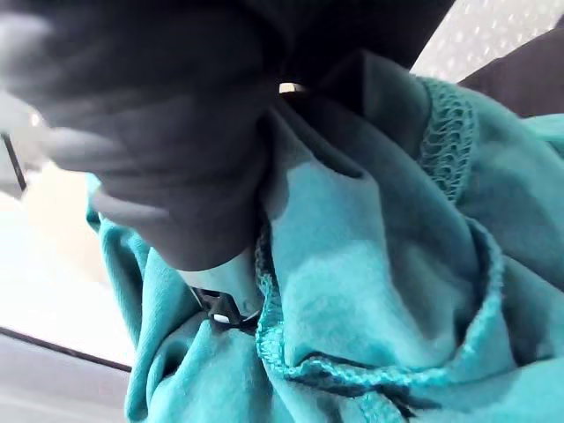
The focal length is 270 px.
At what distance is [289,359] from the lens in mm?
67

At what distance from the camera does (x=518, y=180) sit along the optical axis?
7.7 centimetres

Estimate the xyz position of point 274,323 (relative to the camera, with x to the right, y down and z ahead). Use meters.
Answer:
(0.000, 0.028, 0.070)

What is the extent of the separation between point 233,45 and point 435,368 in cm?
8.0

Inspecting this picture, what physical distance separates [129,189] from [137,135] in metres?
0.013

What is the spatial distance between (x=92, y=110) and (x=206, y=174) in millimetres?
22

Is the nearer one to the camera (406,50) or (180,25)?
(180,25)

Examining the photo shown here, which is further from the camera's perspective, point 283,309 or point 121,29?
point 283,309

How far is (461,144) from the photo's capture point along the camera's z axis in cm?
7.6

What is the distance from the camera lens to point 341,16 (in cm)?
6.1

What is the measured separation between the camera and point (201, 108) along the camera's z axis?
0.158 feet

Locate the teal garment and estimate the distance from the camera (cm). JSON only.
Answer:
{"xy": [370, 292], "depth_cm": 6.0}

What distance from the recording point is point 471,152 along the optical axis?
7.6cm

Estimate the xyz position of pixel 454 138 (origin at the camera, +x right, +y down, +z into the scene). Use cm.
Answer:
(5.2, -2.3, 7.6)

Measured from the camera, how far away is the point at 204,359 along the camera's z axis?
7.7 cm

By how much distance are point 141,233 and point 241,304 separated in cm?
3.3

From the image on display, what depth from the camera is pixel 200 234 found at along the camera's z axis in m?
0.062

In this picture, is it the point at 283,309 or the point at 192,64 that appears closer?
the point at 192,64
